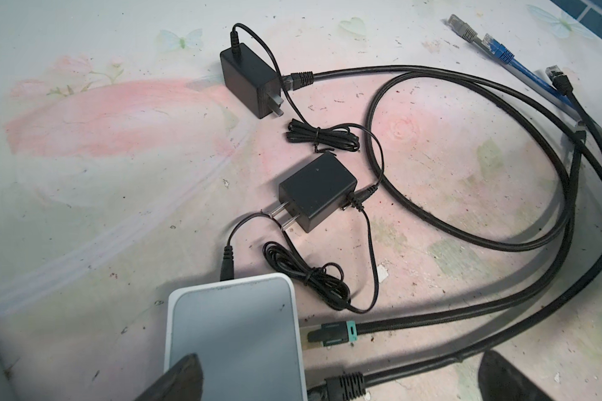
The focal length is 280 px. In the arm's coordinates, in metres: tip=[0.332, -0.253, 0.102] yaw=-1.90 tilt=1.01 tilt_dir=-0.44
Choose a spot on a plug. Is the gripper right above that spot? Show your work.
Plug: at (250, 76)
Going straight down, the gripper lands at: (308, 373)
Gap right in the picture ≈ -0.063 m
Gap up in the picture ≈ 0.198 m
Picture right, in the arm's axes = (cos(yaw), sin(yaw)) = (cos(-1.90), sin(-1.90)) = (-0.323, -0.946)
Picture up, in the arm's axes = (-sin(yaw), cos(yaw)) = (0.946, -0.323)
Move = gap right × picture right + gap up × picture up = -0.063 × (-0.323, -0.946) + 0.198 × (0.946, -0.323) = (0.208, -0.004) m
Goal = tip + move = (0.332, -0.253) + (0.208, -0.004) = (0.540, -0.257) m
Distance to move = √(0.208² + (-0.004)²) = 0.208 m
Lined up (within 0.02 m)? 0.208 ≥ 0.02, so no
